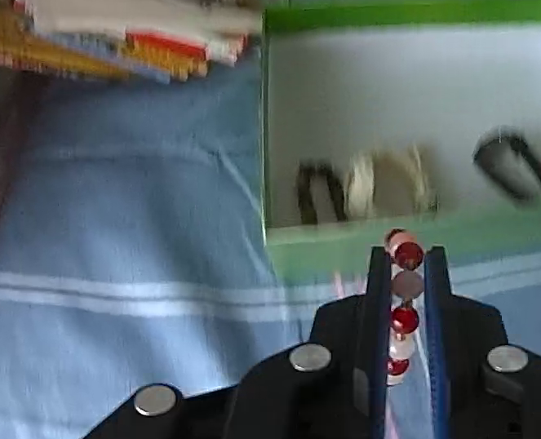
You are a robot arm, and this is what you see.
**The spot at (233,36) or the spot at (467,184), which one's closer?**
spot at (467,184)

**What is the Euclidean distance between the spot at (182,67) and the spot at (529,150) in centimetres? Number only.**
30.3

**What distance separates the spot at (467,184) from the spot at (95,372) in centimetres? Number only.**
31.1

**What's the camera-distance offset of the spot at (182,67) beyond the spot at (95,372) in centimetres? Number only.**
9.6

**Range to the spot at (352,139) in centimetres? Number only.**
39.3

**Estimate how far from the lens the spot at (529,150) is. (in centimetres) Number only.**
34.8

